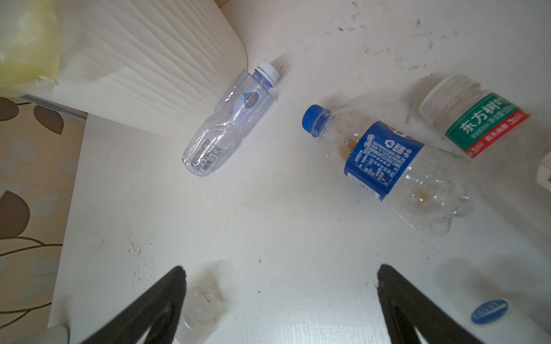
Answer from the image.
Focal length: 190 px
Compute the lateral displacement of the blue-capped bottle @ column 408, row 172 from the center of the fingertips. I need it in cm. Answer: It's 9.7 centimeters right.
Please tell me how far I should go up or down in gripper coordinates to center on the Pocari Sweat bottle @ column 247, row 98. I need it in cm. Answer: It's 5.1 centimeters up in the gripper's frame.
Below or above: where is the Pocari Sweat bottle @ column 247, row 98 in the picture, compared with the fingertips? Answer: In the picture, the Pocari Sweat bottle @ column 247, row 98 is above the fingertips.
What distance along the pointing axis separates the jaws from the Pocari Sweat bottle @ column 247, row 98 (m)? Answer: Still 0.208 meters.
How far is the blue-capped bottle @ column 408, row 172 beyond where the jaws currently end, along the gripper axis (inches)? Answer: About 2.7 inches, forward only.
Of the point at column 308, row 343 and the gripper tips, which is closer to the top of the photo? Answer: The gripper tips are nearer the top of the photo than the point at column 308, row 343.
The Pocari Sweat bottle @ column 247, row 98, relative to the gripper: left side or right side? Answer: My answer: left.
